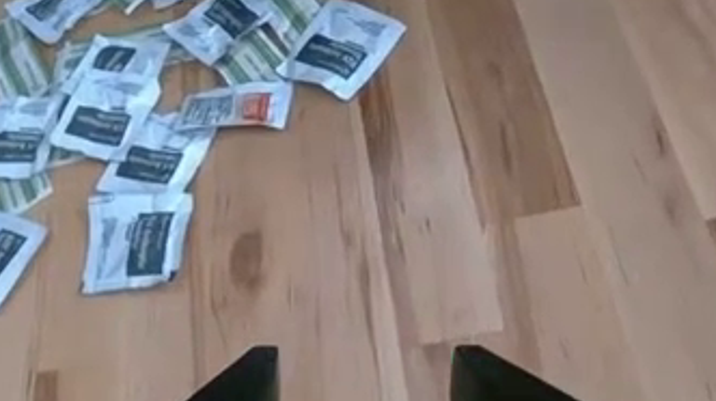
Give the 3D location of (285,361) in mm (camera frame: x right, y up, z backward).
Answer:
(-32, -70, -300)

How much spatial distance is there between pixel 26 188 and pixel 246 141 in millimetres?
131

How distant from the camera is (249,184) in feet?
1.16

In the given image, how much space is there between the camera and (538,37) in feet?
1.18

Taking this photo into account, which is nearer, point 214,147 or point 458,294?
point 458,294

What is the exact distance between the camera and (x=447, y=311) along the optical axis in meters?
0.30

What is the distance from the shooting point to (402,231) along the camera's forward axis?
1.054 ft

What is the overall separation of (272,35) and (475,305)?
0.20 m

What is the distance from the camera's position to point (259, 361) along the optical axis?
0.322 ft

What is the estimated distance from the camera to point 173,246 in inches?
13.37

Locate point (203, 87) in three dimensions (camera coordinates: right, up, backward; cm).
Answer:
(-8.7, 6.3, -39.1)

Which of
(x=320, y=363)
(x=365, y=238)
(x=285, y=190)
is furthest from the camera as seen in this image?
(x=285, y=190)

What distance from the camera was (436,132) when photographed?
1.132ft

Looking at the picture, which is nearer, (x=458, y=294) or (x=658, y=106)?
(x=458, y=294)

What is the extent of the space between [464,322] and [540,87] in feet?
0.41

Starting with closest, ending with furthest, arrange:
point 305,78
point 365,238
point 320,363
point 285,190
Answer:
point 320,363 → point 365,238 → point 285,190 → point 305,78

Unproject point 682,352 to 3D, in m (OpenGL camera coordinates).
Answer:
(0.123, -0.058, -0.270)

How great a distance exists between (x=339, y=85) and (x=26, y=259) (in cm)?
18.8

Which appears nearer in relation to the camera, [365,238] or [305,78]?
[365,238]

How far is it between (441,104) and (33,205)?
0.23m

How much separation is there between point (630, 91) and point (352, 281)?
0.15 meters

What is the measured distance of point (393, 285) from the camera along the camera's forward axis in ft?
1.01

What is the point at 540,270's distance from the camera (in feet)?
0.98
